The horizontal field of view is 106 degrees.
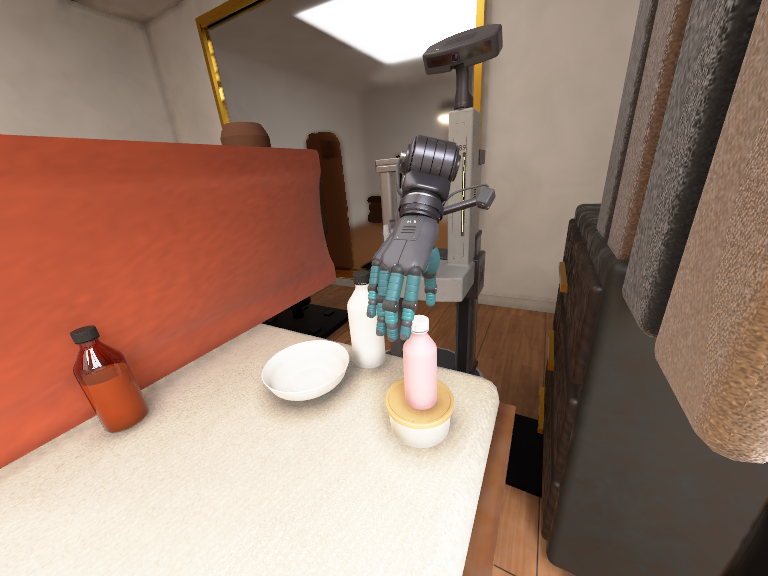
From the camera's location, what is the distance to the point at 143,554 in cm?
35.1

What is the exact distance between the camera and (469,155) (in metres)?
0.941

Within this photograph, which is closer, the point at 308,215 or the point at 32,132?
the point at 308,215

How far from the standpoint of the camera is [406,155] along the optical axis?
0.424 metres

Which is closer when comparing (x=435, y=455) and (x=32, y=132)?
(x=435, y=455)

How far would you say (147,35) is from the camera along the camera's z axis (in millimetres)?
3432

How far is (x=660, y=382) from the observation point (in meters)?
0.578

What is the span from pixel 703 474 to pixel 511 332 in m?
1.591

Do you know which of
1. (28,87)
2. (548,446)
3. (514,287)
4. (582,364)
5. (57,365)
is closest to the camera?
(57,365)

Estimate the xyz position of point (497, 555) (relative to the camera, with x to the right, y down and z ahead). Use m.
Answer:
(0.365, 0.861, 0.934)

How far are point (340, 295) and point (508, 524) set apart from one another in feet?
7.825

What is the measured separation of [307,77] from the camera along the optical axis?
8.674ft

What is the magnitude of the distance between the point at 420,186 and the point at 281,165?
0.669 meters

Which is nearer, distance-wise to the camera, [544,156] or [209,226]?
[209,226]

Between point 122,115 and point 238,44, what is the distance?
168.6 cm

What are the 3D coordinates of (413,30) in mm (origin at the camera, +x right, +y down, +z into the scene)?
(217, -1891, 2130)

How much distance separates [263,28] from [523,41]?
7.560 ft

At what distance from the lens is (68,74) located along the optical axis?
292.7 cm

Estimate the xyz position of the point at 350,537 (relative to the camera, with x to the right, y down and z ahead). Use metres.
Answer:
(-0.041, 0.303, 0.352)

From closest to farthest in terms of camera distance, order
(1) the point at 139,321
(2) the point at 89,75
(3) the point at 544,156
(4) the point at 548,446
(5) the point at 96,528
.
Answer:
(5) the point at 96,528 < (1) the point at 139,321 < (4) the point at 548,446 < (3) the point at 544,156 < (2) the point at 89,75

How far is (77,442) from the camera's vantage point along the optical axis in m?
0.520

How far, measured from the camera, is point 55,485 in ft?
1.460

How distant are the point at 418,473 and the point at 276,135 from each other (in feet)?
11.206
